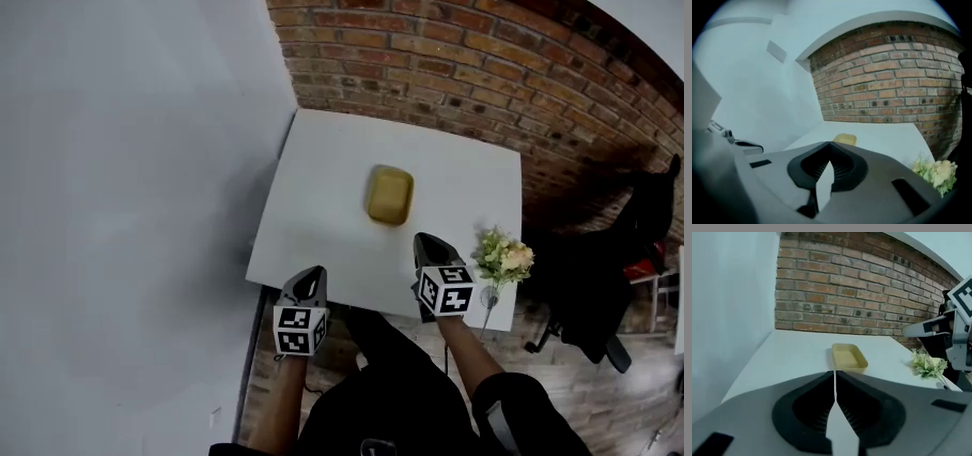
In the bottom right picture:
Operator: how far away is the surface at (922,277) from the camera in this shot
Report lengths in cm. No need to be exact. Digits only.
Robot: 59
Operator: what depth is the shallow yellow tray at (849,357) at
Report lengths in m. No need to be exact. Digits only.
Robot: 0.46
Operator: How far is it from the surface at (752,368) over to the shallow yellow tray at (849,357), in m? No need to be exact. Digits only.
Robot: 0.37
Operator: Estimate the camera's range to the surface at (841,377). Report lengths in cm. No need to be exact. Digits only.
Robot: 10
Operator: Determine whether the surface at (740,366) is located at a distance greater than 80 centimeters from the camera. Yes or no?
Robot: No.
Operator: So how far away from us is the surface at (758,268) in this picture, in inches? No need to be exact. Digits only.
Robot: 12
